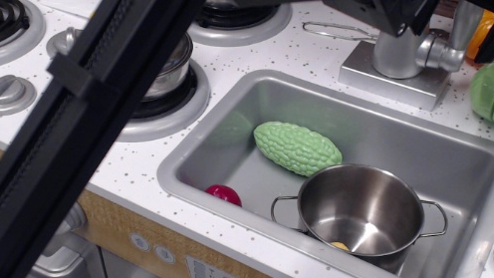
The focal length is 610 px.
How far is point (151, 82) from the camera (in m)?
0.20
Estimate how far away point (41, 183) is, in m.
0.18
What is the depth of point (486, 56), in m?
0.46
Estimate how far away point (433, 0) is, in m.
0.45
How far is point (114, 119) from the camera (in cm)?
19.2
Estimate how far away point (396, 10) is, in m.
0.20
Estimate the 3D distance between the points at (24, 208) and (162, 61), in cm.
6.3
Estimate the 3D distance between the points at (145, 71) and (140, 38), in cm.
1.2
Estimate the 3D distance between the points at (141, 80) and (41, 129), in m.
0.04
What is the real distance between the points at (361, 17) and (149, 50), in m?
0.08
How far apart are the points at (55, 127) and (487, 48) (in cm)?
37.6
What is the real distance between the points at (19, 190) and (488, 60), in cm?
38.8
